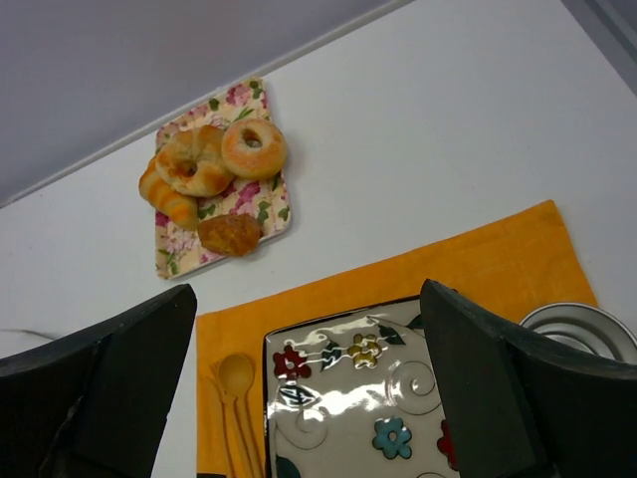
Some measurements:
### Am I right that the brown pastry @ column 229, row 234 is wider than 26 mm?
yep

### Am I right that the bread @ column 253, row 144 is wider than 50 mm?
yep

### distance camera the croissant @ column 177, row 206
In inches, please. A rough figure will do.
21 in

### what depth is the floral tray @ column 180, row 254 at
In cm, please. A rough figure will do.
55 cm

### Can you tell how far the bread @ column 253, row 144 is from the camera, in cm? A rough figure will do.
54 cm

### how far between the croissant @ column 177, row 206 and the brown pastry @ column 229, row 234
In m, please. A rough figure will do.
0.12 m

